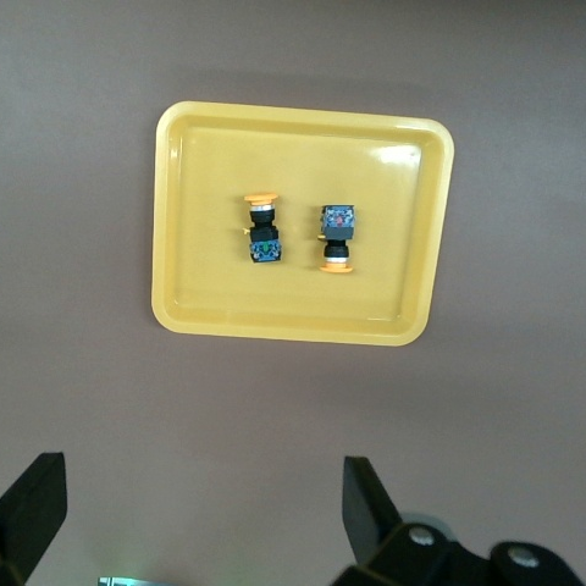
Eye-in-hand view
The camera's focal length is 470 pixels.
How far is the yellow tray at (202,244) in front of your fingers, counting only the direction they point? 0.423 meters.
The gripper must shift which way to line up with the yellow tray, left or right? Left.
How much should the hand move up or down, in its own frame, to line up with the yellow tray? 0.072 meters up.
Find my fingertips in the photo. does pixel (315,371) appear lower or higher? Higher.
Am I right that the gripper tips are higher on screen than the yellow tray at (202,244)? No.
